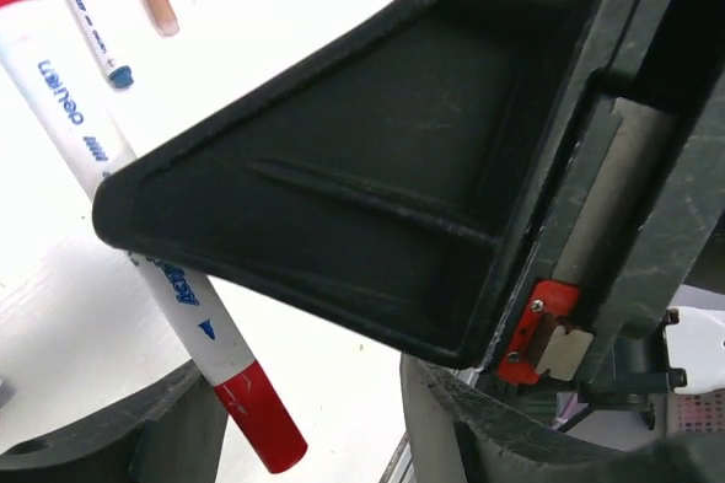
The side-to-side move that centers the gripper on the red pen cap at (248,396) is 1.6cm to the left.
